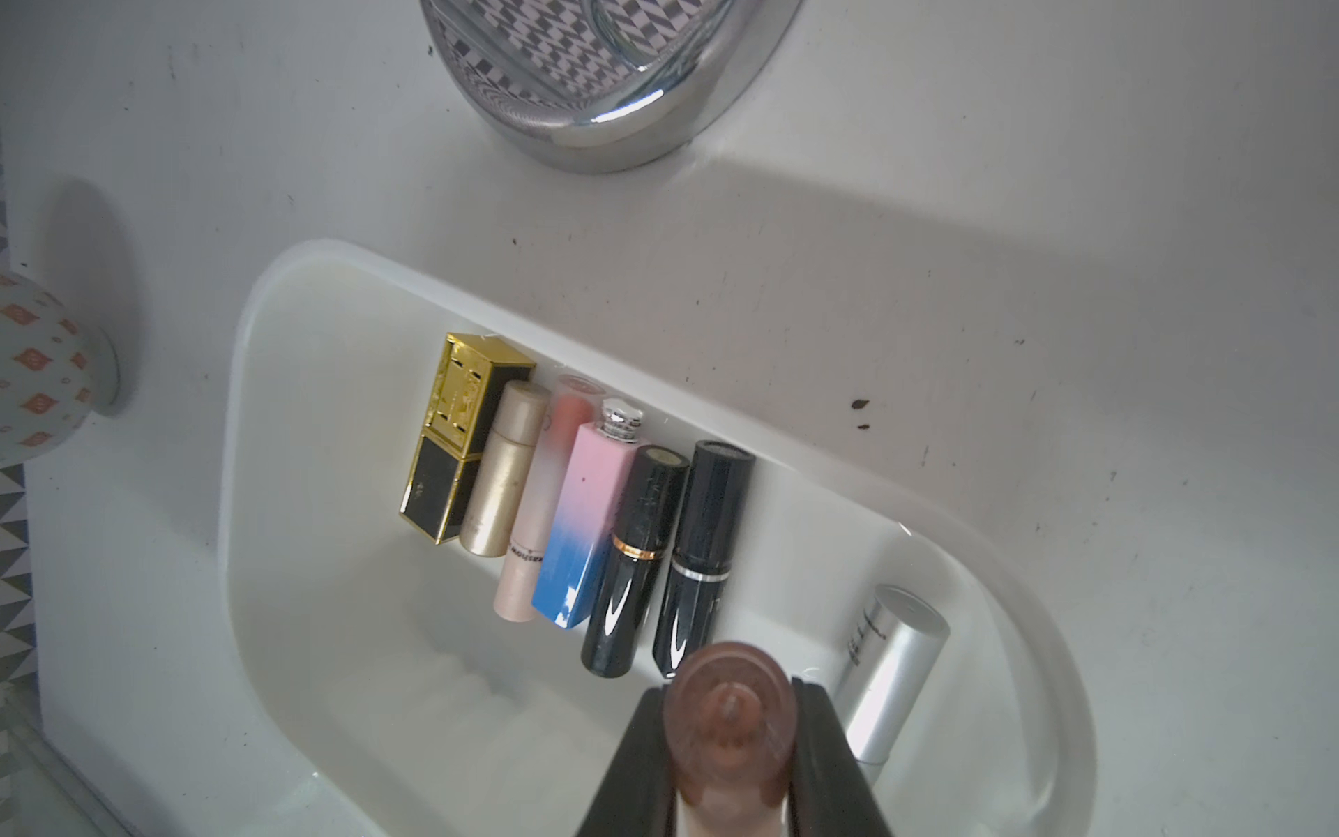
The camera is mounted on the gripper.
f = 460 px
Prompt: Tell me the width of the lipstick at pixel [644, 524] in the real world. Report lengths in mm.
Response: roughly 18 millimetres

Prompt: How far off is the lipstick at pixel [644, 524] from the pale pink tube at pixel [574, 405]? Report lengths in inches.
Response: roughly 1.9 inches

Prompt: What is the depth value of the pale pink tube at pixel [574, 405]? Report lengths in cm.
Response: roughly 17.1 centimetres

